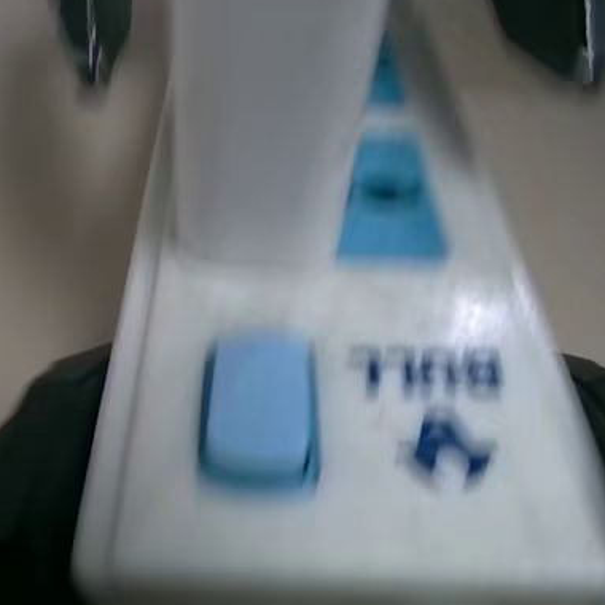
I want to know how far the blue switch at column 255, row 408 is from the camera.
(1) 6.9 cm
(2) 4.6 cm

1

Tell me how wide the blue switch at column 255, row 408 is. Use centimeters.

1.2 cm

